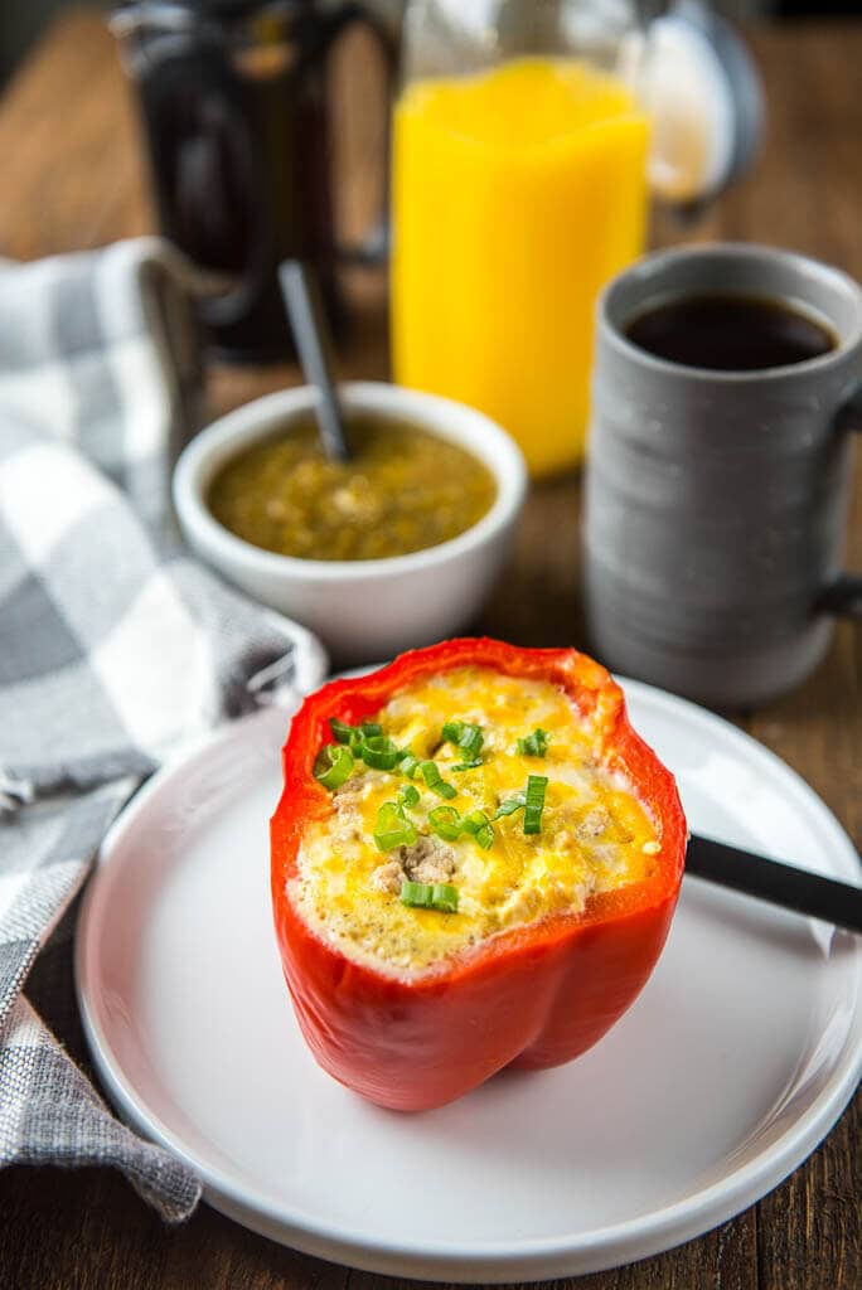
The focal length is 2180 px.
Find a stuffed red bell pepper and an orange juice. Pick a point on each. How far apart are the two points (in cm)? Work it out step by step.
Stuffed red bell pepper: pixel (469, 868), depth: about 46.2 cm
Orange juice: pixel (513, 239), depth: about 66.2 cm
Gap across the image: about 17.1 cm
Depth gap = 66.2 - 46.2 = 20.0 cm
Distance = sqrt(gap across the image^2 + depth gap^2) = sqrt(17.1^2 + 20.0^2) = 26.3 cm
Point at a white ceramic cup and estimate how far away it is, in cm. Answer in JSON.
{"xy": [361, 586], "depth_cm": 59.5}
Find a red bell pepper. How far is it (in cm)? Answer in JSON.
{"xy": [507, 969], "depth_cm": 45.0}
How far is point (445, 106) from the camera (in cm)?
67.3
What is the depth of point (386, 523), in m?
0.627
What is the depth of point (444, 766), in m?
0.484
